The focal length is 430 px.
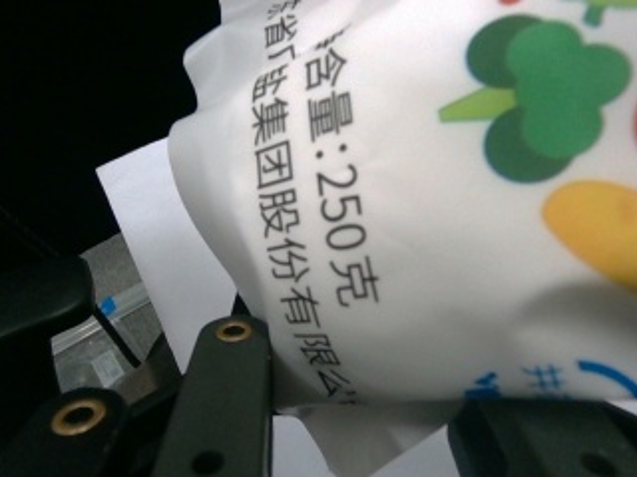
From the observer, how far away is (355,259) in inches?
2.40

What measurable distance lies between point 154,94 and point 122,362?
665 mm

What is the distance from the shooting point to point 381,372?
0.067 metres

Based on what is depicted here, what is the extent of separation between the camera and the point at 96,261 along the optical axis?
1.234 meters

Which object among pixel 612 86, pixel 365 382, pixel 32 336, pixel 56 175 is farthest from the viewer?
pixel 56 175

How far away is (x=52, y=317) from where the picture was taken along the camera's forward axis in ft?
1.050

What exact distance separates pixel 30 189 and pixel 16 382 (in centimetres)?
84.4

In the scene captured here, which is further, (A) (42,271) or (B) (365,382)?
(A) (42,271)

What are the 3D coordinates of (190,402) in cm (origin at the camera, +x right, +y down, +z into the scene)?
(-1.8, 2.3, 6.1)

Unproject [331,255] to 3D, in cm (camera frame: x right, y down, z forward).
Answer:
(0.2, 0.2, 6.2)

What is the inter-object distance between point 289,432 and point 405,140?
0.150 metres

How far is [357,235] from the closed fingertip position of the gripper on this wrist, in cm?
5.3

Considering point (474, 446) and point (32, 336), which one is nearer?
point (474, 446)

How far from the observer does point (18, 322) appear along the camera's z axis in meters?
0.314

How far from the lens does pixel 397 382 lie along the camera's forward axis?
6.6 cm

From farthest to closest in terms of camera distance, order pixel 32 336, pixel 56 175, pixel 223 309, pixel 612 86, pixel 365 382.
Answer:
pixel 56 175
pixel 32 336
pixel 223 309
pixel 365 382
pixel 612 86

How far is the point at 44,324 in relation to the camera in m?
0.317

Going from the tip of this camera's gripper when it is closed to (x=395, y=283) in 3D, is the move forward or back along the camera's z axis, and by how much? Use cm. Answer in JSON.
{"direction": "back", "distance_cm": 5.3}

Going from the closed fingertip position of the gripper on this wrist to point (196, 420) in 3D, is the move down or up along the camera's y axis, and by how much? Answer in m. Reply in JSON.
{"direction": "down", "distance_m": 0.018}

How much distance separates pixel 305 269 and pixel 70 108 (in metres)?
1.108

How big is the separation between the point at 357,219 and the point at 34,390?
15.77 inches

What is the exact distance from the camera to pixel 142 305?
3.620 feet

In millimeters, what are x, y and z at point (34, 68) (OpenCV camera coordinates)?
(-598, -359, 883)

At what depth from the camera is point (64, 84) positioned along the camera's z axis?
0.933 metres

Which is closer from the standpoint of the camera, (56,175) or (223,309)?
(223,309)

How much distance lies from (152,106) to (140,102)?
31mm

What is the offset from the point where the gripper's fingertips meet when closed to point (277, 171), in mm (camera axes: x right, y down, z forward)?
(-11, -16, -48)
